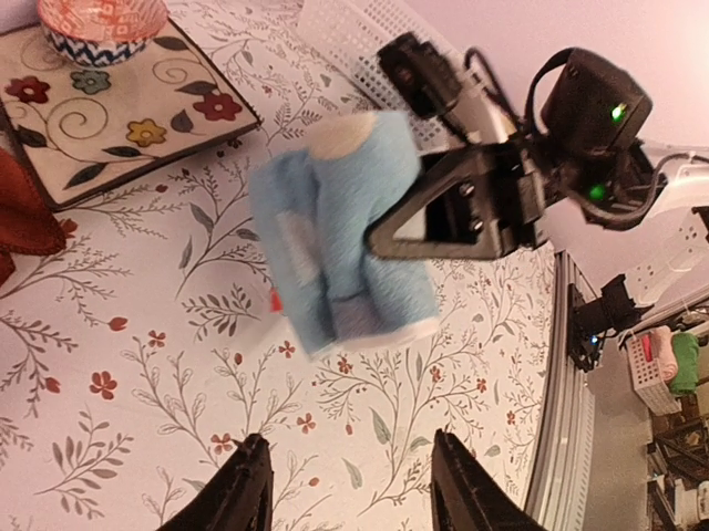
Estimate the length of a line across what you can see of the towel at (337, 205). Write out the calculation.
True size ≈ 12.0 cm
Opposite edges: (327, 119), (355, 349)
Size in pixels = √((355 − 327)² + (349 − 119)²) = 232 px
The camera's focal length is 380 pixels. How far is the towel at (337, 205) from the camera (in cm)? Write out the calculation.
Distance from the camera = focal length × true size ÷ size in pixels = 380 × 12.0 ÷ 232 = 19.7 cm
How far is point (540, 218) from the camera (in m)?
0.20
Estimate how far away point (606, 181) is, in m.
0.24
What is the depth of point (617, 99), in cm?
17.6
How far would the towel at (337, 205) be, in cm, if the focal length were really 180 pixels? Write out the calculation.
Distance from the camera = focal length × true size ÷ size in pixels = 180 × 12.0 ÷ 232 = 9.3 cm
